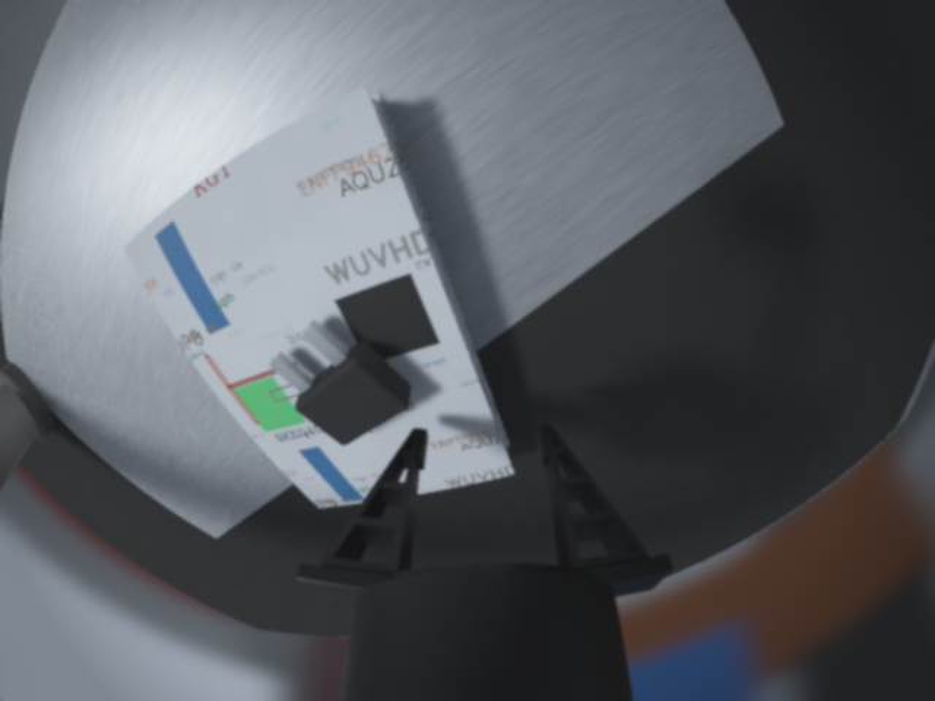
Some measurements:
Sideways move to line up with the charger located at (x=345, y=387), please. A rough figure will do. 5 cm left
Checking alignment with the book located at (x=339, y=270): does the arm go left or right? Left
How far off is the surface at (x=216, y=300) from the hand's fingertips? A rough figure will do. 12 cm
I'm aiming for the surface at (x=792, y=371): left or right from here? Right
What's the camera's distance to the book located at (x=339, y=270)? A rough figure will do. 12 cm
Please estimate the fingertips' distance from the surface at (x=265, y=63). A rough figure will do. 17 cm
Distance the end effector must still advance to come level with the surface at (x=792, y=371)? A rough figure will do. 4 cm
